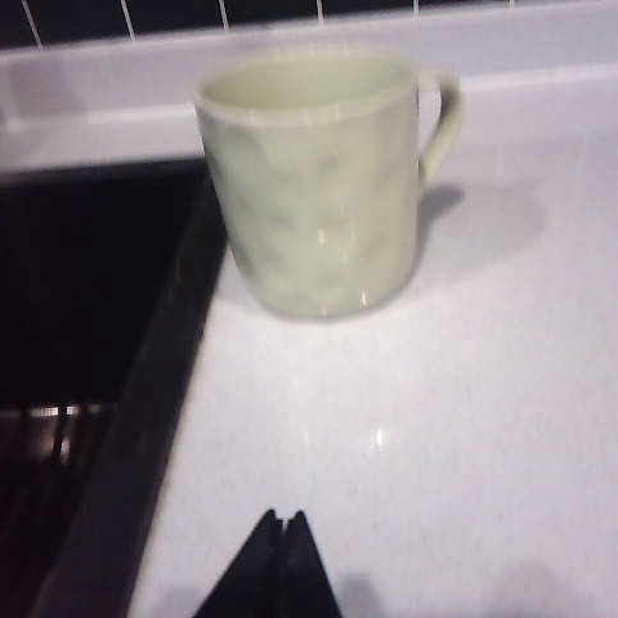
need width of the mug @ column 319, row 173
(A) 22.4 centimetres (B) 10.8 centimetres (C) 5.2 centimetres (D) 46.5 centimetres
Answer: (B) 10.8 centimetres
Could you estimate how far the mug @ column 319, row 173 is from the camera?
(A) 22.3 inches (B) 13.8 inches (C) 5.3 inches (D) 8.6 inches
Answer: (D) 8.6 inches
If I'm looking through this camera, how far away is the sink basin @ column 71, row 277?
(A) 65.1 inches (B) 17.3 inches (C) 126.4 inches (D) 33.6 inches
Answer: (B) 17.3 inches
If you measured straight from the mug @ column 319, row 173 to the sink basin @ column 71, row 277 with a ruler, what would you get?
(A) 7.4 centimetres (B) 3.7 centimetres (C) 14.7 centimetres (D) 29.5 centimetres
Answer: (D) 29.5 centimetres
